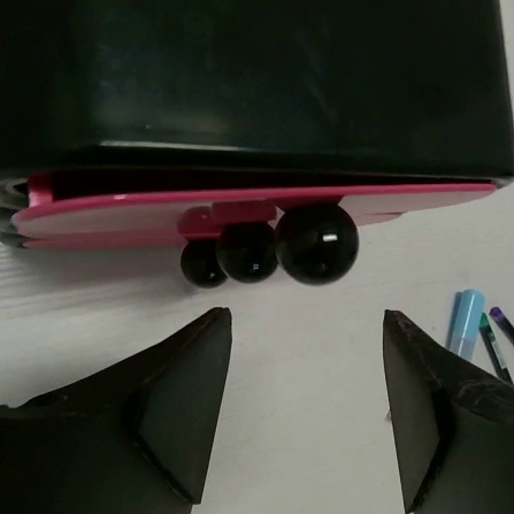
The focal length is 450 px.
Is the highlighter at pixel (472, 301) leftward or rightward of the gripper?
Looks like right.
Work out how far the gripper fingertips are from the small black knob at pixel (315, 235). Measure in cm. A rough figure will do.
The gap is 3 centimeters.
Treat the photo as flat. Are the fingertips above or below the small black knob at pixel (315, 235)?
In the photo, the fingertips are below the small black knob at pixel (315, 235).
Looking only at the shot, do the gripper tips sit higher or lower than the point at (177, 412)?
In the shot, the gripper tips appear higher than the point at (177, 412).
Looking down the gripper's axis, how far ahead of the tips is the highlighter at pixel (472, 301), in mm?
Looks like 153 millimeters.
